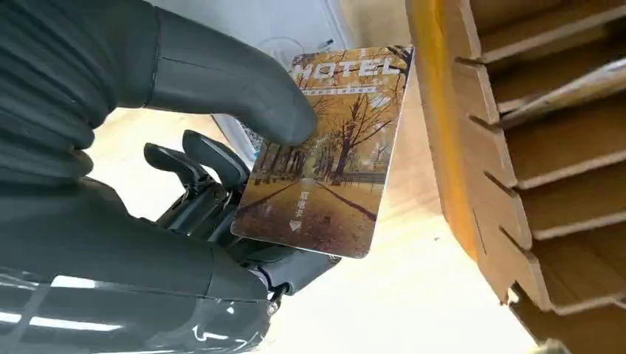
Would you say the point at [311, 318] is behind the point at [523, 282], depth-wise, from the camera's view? yes
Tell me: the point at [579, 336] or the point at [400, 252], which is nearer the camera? point at [579, 336]
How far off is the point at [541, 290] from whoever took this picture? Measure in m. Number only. 0.128
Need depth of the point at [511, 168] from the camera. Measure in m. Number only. 0.125
